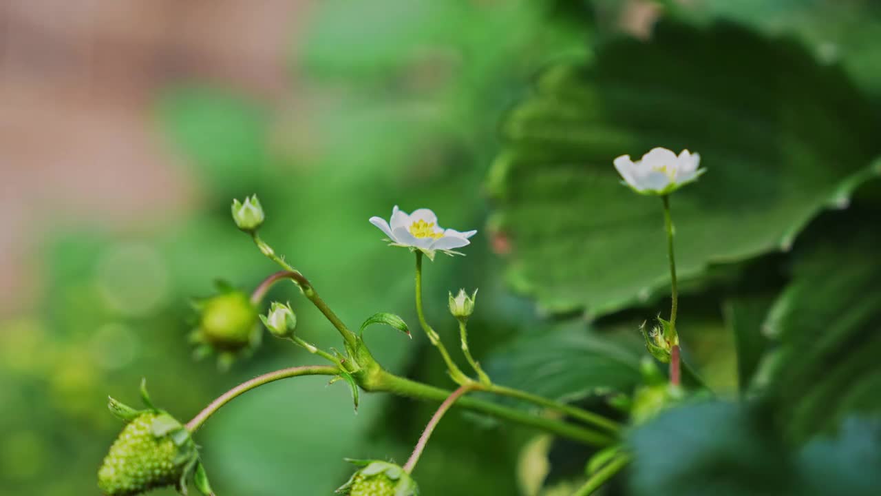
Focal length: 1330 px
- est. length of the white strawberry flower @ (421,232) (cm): 2.1
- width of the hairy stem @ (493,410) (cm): 0.3
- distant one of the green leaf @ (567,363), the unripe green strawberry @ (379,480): green leaf
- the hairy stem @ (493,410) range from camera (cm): 30.2
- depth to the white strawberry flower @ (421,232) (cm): 28.5
